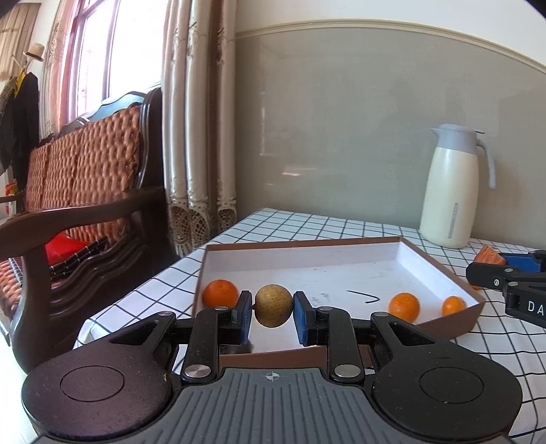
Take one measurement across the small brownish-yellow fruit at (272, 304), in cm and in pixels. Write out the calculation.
Real size ≈ 2.5 cm
Edges: (268, 327), (277, 285)
Size in the image = √((277 - 268)² + (327 - 285)²) = 43 px
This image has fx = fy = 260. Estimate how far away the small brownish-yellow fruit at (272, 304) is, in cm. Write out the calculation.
Distance from the camera = focal length × real size / size in the image = 260 × 2.5 / 43 = 15.1 cm
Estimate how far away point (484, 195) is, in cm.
51.3
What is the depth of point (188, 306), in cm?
30.8
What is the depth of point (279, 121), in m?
0.674
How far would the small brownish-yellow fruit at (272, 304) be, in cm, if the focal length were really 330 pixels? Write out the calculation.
Distance from the camera = focal length × real size / size in the image = 330 × 2.5 / 43 = 19.2 cm
